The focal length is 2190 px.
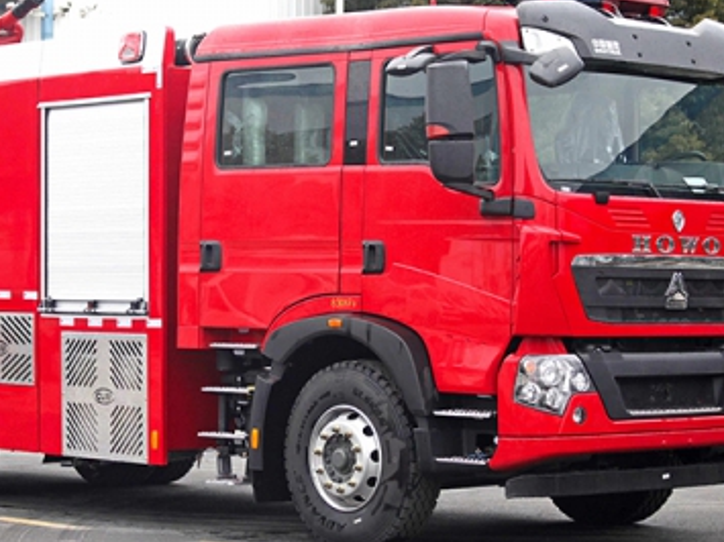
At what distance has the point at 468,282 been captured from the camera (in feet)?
38.1

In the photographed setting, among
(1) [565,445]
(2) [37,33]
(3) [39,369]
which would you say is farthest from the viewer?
(2) [37,33]

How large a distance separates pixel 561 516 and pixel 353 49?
3883 mm

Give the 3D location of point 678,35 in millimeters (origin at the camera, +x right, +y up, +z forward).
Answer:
(1797, 1341, 12533)

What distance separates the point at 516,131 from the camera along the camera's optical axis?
1153 cm

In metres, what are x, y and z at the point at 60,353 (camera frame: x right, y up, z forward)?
(-1.90, -0.52, 13.74)

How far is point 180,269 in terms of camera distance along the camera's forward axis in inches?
510

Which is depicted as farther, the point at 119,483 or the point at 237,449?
the point at 119,483

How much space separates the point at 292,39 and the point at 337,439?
229cm

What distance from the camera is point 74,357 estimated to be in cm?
1360

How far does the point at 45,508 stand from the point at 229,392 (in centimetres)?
240

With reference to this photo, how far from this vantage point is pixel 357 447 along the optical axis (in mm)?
12044

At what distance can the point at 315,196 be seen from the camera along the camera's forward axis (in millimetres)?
12255

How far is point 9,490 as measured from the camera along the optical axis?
16.1 meters

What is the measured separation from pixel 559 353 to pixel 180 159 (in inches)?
111

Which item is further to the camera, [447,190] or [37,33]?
[37,33]

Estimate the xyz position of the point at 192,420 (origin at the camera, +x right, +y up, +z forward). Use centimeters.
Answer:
(-102, -90, 1315)

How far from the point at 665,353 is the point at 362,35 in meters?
2.42

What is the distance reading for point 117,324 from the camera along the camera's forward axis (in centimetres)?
1331

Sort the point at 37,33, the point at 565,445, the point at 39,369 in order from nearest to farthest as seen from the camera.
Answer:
the point at 565,445
the point at 39,369
the point at 37,33

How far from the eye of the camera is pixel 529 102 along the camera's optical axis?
11613mm

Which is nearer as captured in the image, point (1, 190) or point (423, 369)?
point (423, 369)

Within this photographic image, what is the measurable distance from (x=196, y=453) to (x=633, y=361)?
2.92 m
